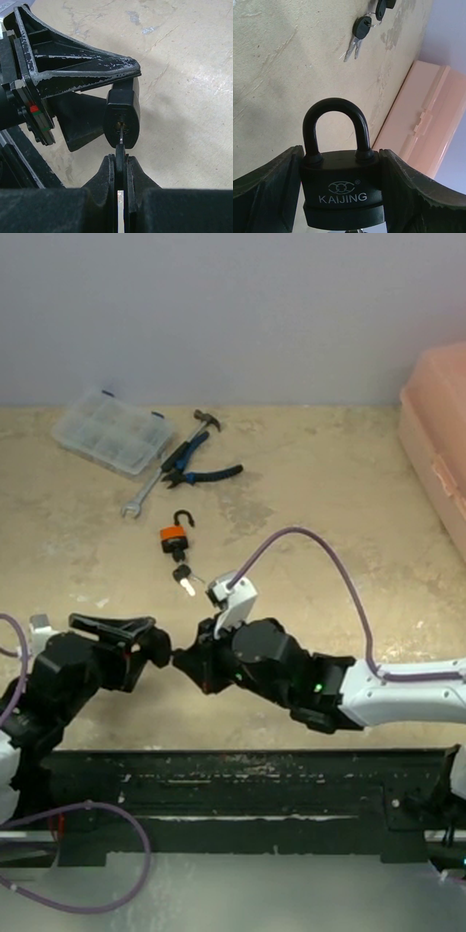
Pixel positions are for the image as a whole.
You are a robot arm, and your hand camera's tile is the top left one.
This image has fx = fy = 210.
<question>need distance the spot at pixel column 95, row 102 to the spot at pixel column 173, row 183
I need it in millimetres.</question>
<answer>122</answer>
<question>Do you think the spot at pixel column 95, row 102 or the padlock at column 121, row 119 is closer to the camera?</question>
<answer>padlock at column 121, row 119</answer>
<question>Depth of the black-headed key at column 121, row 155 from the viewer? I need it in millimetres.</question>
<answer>131</answer>
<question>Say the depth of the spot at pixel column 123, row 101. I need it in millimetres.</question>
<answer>153</answer>
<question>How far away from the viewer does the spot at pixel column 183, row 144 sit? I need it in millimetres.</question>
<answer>232</answer>
